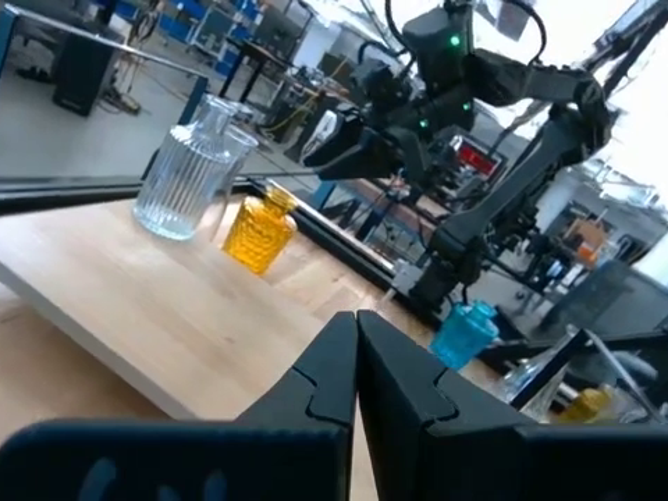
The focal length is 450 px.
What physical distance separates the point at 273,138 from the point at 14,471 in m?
4.61

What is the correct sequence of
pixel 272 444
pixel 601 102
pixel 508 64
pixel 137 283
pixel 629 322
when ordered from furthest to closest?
1. pixel 629 322
2. pixel 601 102
3. pixel 508 64
4. pixel 137 283
5. pixel 272 444

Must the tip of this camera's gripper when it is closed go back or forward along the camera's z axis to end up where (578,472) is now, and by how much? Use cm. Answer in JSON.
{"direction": "back", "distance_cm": 7.3}

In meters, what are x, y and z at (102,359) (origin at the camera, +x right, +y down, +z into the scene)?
(-0.136, 0.064, 0.258)

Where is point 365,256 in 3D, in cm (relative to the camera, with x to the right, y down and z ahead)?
(5.7, 1.2, 83.7)

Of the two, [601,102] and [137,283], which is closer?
[137,283]

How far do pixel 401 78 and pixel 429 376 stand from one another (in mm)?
486

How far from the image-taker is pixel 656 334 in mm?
701

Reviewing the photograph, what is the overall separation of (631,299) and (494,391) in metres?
2.49

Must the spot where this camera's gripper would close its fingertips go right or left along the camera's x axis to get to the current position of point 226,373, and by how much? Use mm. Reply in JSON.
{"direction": "left", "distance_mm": 78}

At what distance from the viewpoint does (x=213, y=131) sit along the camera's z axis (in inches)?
15.48

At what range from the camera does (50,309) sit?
10.29 inches

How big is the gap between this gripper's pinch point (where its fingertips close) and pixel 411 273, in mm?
729

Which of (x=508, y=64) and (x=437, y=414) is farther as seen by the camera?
(x=508, y=64)

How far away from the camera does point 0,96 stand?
272.1cm

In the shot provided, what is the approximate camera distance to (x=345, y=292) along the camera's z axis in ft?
2.20

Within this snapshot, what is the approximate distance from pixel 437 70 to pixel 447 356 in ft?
1.27

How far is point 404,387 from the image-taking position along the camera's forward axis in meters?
0.07

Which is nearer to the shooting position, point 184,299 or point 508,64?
point 184,299

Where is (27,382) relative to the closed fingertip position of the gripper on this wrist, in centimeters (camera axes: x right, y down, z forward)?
(-19.0, 5.9, 15.0)

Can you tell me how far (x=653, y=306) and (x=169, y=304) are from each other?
2.92 metres

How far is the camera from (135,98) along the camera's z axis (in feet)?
12.67

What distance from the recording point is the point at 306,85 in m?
4.26

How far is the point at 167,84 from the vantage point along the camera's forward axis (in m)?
4.60

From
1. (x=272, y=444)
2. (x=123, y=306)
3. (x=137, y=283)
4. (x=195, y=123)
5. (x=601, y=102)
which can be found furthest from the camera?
(x=601, y=102)

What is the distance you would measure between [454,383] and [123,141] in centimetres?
366.1

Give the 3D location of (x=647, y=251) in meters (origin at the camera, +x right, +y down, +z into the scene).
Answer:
(2.429, 0.007, 3.544)
